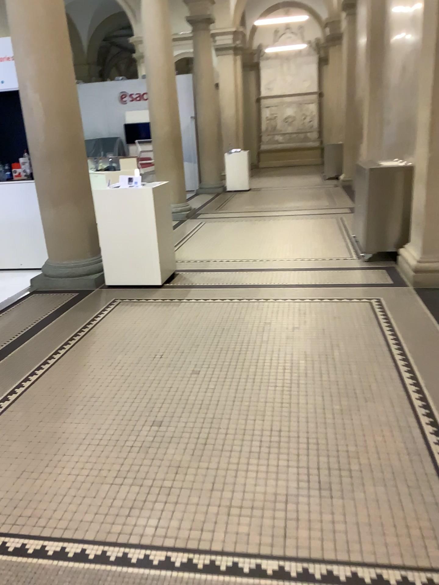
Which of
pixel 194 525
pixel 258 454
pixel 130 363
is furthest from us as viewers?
pixel 130 363

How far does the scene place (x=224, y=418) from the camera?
257 cm

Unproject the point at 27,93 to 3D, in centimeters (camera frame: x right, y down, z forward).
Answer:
(-179, -181, 454)

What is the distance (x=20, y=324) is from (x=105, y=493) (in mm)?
2462

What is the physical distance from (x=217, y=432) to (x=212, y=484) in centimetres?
39

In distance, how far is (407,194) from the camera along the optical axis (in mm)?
4730

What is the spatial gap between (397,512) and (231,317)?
230 centimetres

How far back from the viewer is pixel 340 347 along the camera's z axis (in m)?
3.32

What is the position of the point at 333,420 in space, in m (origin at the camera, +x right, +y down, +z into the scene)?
(0.59, 0.69, 2.48)

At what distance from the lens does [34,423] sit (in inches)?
103

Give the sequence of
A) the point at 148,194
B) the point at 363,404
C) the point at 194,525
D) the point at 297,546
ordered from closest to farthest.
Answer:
the point at 297,546 < the point at 194,525 < the point at 363,404 < the point at 148,194

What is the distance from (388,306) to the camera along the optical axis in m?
4.02

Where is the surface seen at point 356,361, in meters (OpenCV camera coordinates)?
(0.89, 0.48, 3.10)

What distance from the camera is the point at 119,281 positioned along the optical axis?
4.94 m

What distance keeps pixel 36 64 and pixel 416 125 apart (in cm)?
353

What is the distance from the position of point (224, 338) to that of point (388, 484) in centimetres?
178

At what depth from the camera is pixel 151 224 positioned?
187 inches

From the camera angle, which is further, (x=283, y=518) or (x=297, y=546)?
(x=283, y=518)

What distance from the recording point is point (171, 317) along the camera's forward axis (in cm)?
408

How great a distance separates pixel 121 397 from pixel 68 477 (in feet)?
2.31

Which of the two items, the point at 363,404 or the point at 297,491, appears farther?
the point at 363,404

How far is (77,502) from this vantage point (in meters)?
2.02

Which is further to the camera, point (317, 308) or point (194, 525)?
point (317, 308)
